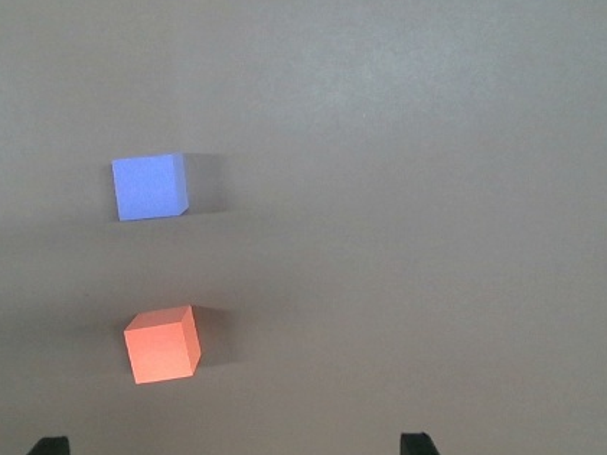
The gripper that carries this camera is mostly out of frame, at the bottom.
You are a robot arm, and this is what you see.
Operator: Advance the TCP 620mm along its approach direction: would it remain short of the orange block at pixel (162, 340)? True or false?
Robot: False.
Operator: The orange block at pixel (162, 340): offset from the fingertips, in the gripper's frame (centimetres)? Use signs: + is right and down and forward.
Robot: [-10.0, 9.0, 40.5]
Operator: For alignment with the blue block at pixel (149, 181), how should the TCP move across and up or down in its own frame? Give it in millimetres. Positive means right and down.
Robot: [-105, -73]
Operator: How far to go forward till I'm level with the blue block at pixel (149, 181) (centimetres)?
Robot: 38.6
